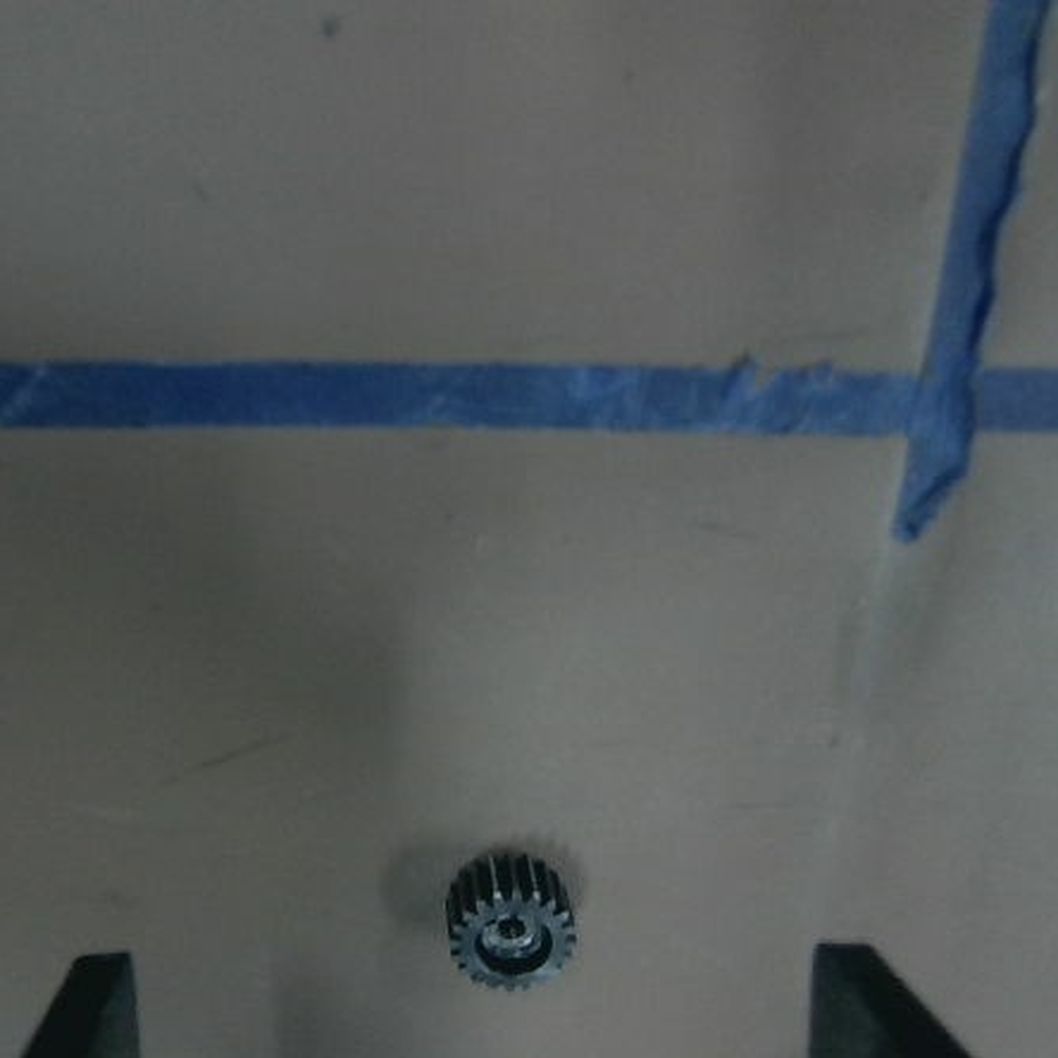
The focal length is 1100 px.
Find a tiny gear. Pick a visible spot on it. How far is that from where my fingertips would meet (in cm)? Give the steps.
Where the fingertips would meet: at (466, 972), depth ≈ 16.0 cm
Tiny gear: at (508, 904), depth ≈ 18.7 cm
Forward = object depth - fingertip depth = 18.7 - 16.0 = 2.7 cm
Right of the fingertips ≈ 0.9 cm
Down from the fingertips ≈ -0.2 cm
Total distance = sqrt(forward^2 + right^2 + down^2) = sqrt(2.7^2 + 0.9^2 + (-0.2)^2) = 2.9 cm
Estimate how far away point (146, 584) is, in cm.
17.6
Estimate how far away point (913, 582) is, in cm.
17.8
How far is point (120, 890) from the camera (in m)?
0.196
